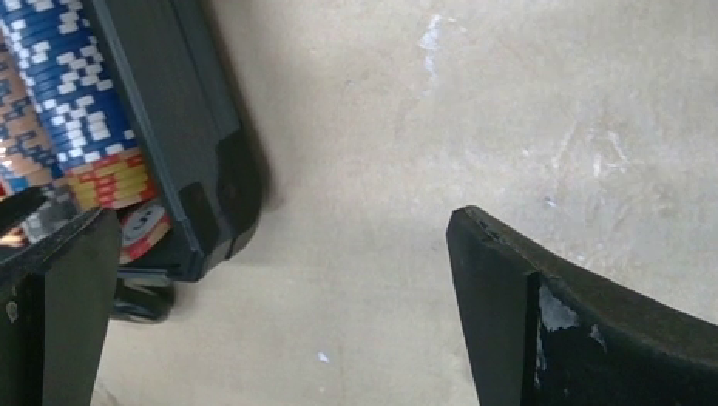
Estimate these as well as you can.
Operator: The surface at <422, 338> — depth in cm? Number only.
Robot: 27.9
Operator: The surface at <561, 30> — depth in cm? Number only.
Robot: 19.4
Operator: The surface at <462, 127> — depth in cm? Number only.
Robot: 22.5
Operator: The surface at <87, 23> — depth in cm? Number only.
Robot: 22.6
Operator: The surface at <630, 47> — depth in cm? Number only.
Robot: 18.7
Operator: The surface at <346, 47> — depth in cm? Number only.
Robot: 23.5
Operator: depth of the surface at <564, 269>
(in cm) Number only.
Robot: 10.9
